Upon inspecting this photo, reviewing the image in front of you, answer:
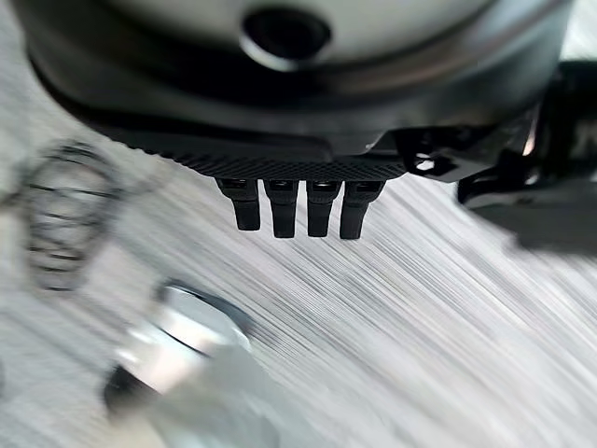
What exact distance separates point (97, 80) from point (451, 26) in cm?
6.9

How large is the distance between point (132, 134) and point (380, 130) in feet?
0.20

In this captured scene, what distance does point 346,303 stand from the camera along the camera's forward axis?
0.63 meters

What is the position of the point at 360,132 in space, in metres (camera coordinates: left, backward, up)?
(-0.011, -0.067, 0.024)

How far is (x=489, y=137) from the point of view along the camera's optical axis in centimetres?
6.0

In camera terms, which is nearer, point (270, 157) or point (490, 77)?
point (490, 77)

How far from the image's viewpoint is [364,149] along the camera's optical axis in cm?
7.6

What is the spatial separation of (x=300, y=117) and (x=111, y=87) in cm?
3.9

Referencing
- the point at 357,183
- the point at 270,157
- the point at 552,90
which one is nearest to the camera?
the point at 270,157

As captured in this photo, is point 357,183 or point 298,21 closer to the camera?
point 298,21

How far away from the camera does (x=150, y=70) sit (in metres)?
0.06

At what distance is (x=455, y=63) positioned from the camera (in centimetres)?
5.3

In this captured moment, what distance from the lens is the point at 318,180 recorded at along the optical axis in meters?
0.11

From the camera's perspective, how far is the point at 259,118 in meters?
0.06

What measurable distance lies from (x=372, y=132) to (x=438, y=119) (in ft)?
0.05

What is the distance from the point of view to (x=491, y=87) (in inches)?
2.14

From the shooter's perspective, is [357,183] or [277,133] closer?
[277,133]

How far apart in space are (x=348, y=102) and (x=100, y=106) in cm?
5.4

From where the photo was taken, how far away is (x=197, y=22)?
53 mm

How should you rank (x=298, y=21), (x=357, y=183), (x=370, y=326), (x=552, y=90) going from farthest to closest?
1. (x=370, y=326)
2. (x=552, y=90)
3. (x=357, y=183)
4. (x=298, y=21)

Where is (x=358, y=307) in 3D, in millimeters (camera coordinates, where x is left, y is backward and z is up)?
(-105, -639, -163)

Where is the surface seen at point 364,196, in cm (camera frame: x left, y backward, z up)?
(-2.6, -14.2, 1.9)

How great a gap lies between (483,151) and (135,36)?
0.07 m
